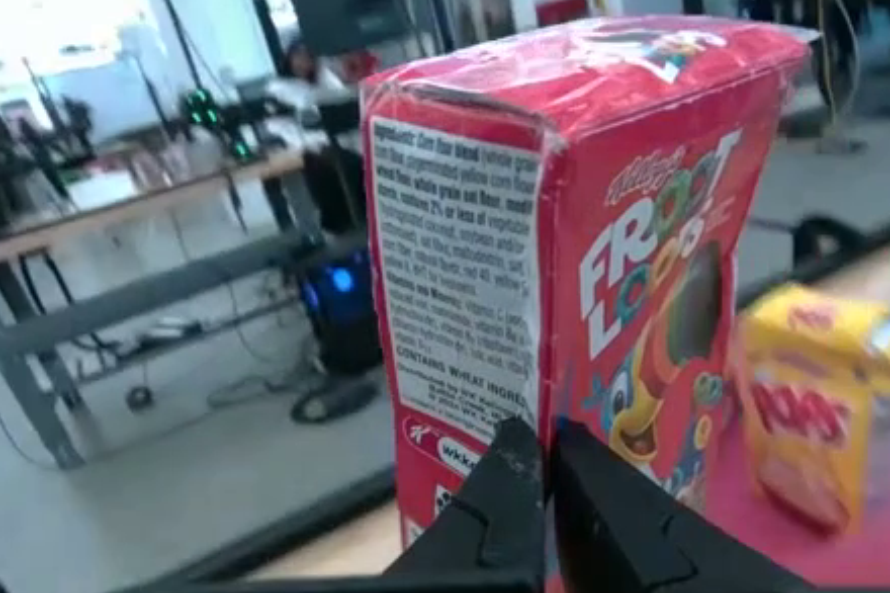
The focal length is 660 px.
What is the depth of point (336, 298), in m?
2.58
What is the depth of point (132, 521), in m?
2.09
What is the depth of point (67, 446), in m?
2.55
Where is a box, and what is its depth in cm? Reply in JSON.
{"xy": [832, 371], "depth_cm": 26.3}
